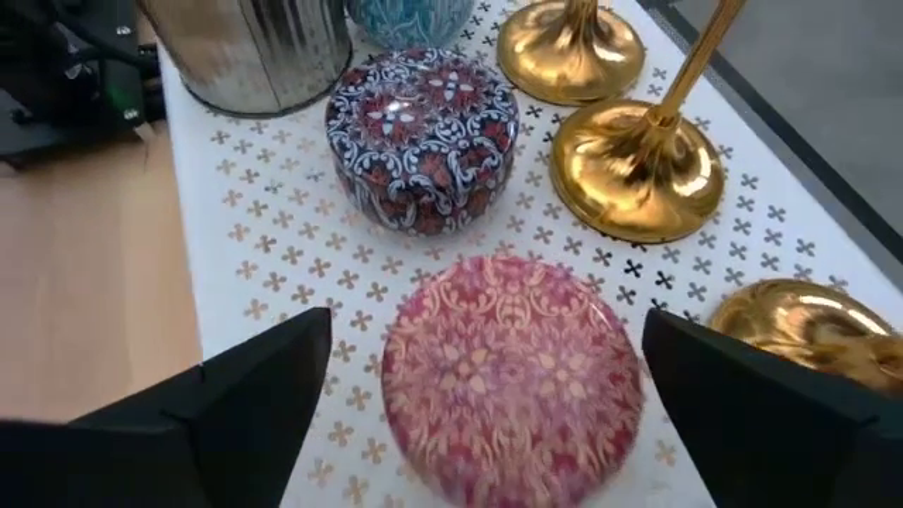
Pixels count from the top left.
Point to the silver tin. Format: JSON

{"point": [261, 51]}

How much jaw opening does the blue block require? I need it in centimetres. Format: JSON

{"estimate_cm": null}

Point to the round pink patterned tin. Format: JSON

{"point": [515, 374]}

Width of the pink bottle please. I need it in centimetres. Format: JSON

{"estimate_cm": null}

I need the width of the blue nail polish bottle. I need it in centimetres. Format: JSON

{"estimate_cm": null}

